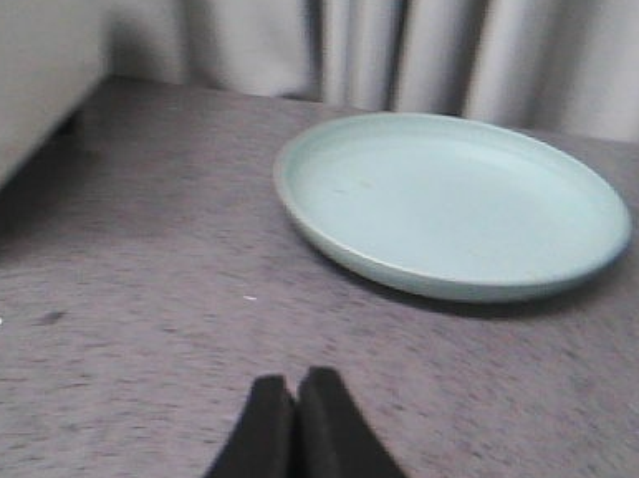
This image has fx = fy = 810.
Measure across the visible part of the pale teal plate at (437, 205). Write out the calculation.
True size: about 20.1 cm
Opposite edges: (275, 173), (627, 244)
Size in pixels = sqrt((627 - 275)^2 + (244 - 173)^2) = 359 px
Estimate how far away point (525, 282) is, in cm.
39.8
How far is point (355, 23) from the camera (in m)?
0.61
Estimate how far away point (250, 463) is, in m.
0.09
